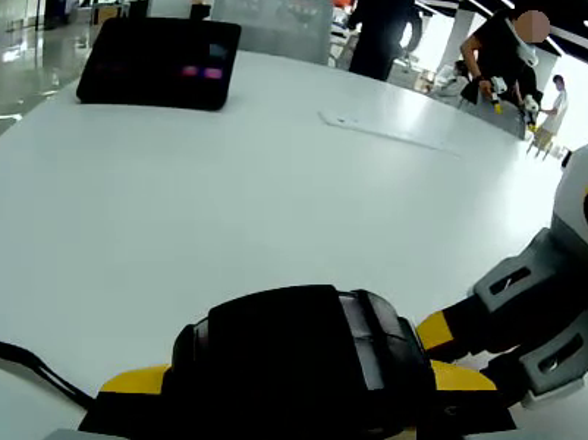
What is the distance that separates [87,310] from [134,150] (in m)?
0.200

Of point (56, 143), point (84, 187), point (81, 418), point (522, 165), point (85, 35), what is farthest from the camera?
point (85, 35)

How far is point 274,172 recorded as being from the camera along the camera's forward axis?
1.051 feet

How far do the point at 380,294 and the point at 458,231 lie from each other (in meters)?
0.163

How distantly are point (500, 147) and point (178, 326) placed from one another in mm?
1039

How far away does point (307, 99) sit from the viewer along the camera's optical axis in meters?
0.583

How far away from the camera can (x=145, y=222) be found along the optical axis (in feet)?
0.723

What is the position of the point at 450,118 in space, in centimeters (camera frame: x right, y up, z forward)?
(53.3, 35.1, 92.4)

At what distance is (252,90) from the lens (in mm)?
550

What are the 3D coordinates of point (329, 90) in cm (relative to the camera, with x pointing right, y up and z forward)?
(8.2, 31.3, 69.9)

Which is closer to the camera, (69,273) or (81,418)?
(81,418)

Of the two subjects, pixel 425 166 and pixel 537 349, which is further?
pixel 425 166

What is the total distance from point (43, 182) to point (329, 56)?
3.645ft

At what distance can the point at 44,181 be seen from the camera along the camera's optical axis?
0.734 ft

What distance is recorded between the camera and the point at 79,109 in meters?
0.355

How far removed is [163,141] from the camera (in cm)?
32.2

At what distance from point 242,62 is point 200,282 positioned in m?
0.747

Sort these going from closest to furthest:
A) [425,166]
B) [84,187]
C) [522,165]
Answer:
[84,187] < [425,166] < [522,165]

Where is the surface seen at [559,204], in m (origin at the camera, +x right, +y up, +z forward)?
(0.128, 0.008, 0.110)

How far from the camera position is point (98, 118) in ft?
1.124

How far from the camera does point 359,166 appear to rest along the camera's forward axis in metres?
0.383

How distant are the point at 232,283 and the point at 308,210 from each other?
11.0cm
